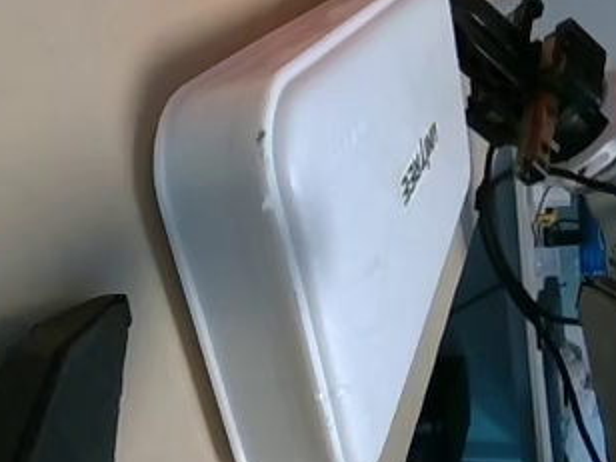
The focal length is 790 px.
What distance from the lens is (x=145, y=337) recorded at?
0.508ft

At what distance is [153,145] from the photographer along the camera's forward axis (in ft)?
0.520

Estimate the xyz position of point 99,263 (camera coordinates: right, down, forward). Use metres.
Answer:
(-0.037, 0.006, 0.140)

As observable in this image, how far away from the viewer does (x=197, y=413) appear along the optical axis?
175 millimetres

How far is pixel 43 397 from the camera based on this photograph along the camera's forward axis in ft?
0.303

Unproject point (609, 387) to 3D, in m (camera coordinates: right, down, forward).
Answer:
(0.044, 0.023, 0.113)

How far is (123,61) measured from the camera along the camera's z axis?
0.486ft

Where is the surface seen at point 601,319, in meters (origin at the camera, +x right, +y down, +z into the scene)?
(0.044, 0.013, 0.118)

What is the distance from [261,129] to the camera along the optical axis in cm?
13.8

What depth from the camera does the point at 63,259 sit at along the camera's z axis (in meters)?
0.131

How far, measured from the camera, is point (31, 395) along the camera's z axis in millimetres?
92

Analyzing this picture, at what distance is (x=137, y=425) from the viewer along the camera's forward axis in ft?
0.497
